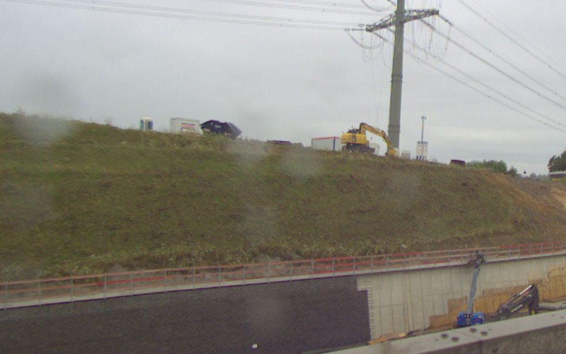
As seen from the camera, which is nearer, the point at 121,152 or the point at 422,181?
the point at 121,152

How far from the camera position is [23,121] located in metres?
57.0

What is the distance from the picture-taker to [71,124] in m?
58.6

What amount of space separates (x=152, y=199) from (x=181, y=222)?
10.7ft

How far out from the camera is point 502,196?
7210cm

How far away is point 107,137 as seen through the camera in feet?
193

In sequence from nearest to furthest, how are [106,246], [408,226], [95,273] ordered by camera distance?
[95,273], [106,246], [408,226]

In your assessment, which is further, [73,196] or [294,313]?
[73,196]

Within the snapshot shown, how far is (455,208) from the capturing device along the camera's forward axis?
6471cm

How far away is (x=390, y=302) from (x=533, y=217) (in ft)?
100

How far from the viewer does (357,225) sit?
55299 millimetres

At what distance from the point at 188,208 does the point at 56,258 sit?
11.5 m

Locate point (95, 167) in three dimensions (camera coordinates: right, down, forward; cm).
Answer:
(-1457, -63, 5081)

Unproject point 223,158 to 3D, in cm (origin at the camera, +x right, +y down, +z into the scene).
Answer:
(-528, -164, 5782)

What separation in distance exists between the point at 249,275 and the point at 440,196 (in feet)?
102

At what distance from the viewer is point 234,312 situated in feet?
137

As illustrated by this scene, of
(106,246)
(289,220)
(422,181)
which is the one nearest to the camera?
(106,246)

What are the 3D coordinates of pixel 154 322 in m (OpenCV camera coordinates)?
(-7.88, 8.83, 39.16)

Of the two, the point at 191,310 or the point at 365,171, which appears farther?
the point at 365,171

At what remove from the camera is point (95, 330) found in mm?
37487

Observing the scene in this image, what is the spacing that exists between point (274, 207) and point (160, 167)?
10.1m

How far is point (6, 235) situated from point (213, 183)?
16.8 metres

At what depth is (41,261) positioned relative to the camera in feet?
133
